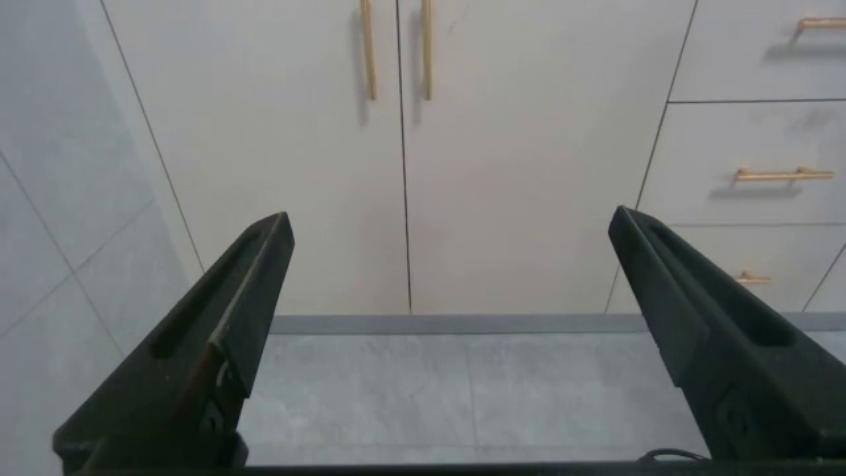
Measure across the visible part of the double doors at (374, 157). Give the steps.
Actual span ≈ 78.6 cm
Endpoints: (163, 157), (648, 157)
Span in pixels = 648 − 163 = 485 px
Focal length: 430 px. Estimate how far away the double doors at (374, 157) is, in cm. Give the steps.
Distance = focal length × actual span ÷ span in pixels = 430 × 78.6 ÷ 485 = 69.7 cm
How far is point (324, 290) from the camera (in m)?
0.852
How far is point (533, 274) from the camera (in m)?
0.836
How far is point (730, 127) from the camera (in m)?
0.669
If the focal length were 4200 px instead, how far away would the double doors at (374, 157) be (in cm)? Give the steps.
Distance = focal length × actual span ÷ span in pixels = 4200 × 78.6 ÷ 485 = 680.7 cm
